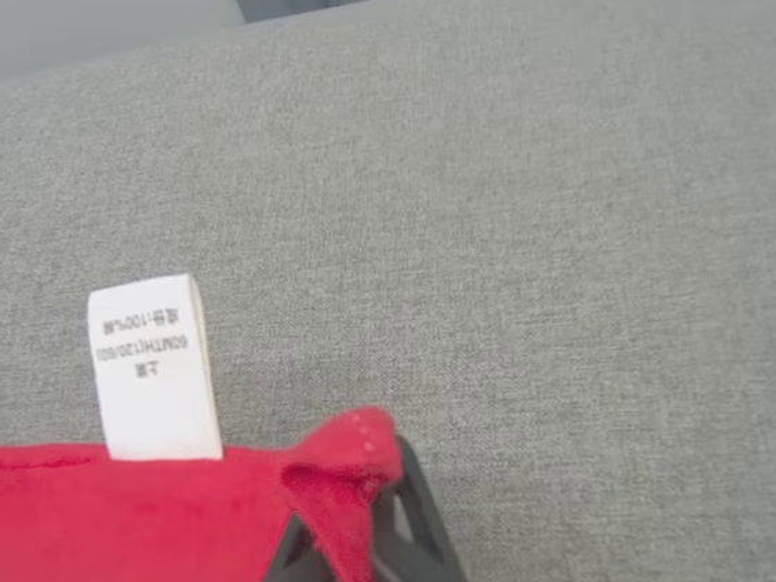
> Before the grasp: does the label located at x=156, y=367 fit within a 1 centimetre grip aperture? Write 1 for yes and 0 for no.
0
